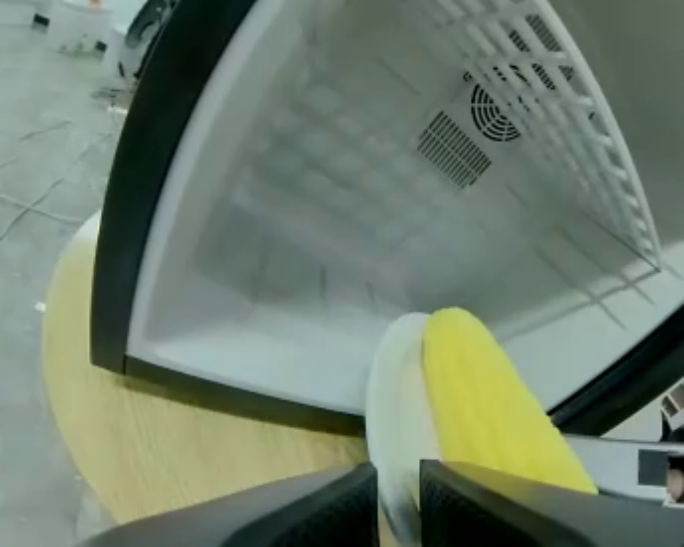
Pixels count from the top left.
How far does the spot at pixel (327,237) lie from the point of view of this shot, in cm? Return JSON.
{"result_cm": 35.1}
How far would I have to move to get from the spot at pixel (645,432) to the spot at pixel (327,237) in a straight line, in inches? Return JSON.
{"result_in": 17.0}
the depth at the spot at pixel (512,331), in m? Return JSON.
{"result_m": 0.342}
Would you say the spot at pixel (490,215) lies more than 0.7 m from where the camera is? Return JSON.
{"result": false}
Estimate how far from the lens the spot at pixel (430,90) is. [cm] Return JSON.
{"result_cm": 27.2}
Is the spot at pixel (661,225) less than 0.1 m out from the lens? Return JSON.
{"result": false}
